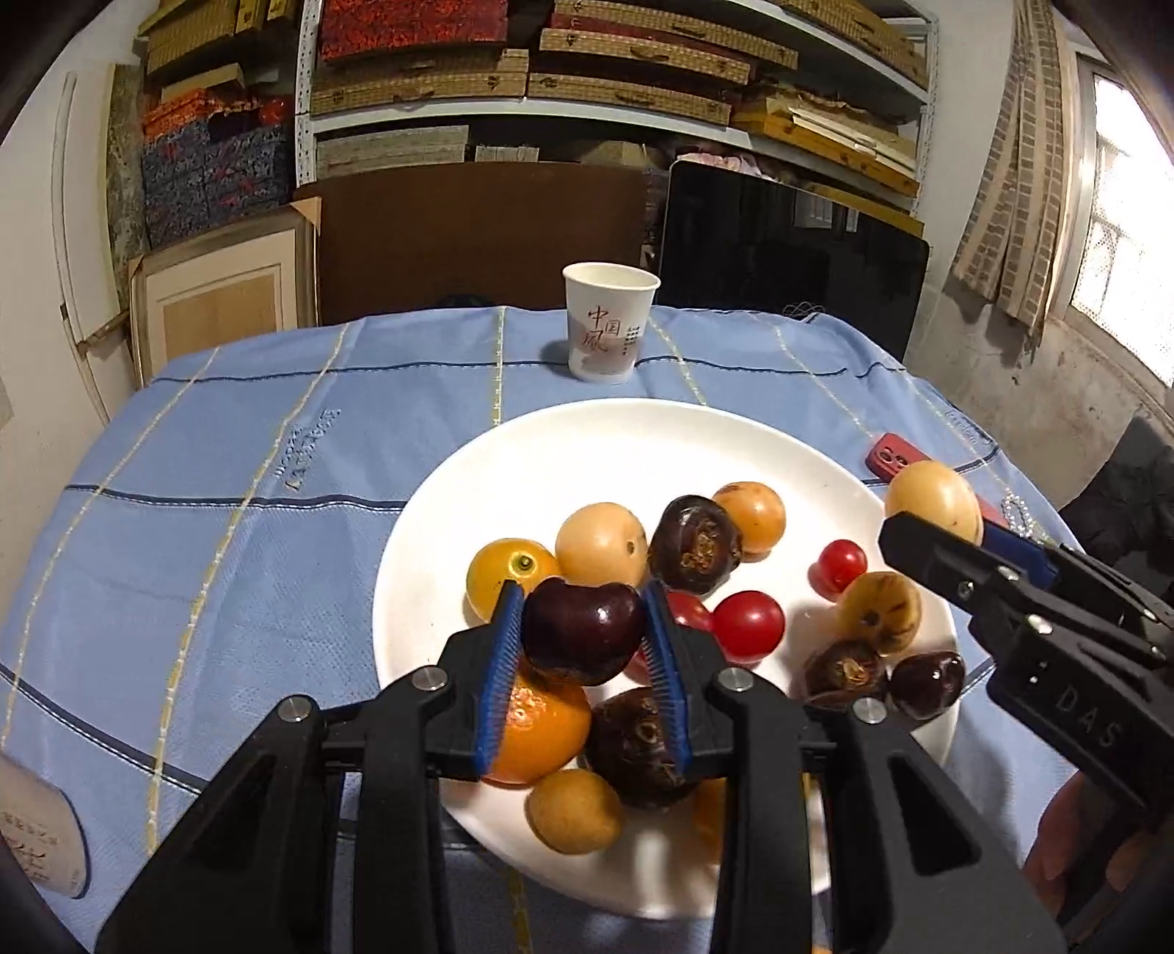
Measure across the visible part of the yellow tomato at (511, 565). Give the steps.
True size ≈ 3.4 cm
Edges: (466, 595), (542, 546)
Size in the image = sqrt((542 - 466)^2 + (595 - 546)^2) = 90 px
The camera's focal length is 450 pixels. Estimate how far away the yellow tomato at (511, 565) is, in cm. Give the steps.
Distance from the camera = focal length * true size / size in the image = 450 * 3.4 / 90 = 17.0 cm
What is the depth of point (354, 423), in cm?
28.2
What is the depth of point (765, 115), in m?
0.82
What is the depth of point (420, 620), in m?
0.15
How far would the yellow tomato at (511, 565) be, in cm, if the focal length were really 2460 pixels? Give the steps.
Distance from the camera = focal length * true size / size in the image = 2460 * 3.4 / 90 = 92.9 cm
